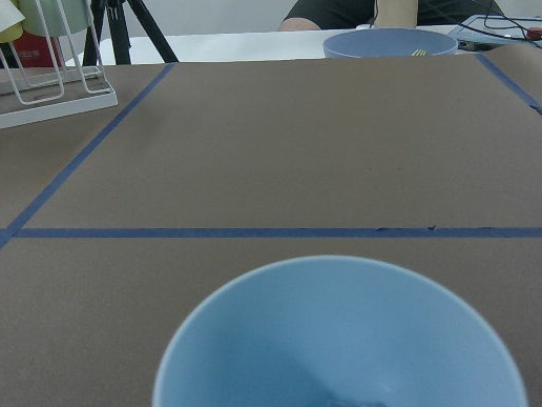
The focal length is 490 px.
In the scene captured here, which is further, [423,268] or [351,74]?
[351,74]

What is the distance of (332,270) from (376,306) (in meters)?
0.02

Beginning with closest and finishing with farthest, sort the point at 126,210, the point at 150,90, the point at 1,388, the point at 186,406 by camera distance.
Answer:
the point at 186,406
the point at 1,388
the point at 126,210
the point at 150,90

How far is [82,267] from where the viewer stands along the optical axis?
0.934ft

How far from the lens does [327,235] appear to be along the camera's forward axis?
29.8cm

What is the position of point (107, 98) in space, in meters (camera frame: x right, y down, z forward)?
(-0.173, -0.111, 0.518)

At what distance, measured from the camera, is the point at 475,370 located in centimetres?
11.8

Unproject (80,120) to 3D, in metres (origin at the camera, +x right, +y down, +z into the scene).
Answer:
(-0.192, -0.084, 0.494)

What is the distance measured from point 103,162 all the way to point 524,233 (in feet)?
1.04

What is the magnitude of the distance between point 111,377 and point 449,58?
0.55m

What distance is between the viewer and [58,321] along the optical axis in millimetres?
249

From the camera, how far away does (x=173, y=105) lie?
0.52 metres

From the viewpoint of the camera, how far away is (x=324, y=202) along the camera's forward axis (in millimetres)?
330

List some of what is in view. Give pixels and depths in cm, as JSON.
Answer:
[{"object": "cup rack", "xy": [57, 103], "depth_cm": 52.2}]

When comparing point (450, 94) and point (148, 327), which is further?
point (450, 94)

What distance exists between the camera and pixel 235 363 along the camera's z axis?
135 millimetres

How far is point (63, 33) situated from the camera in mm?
514

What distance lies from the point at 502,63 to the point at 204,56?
0.69 meters
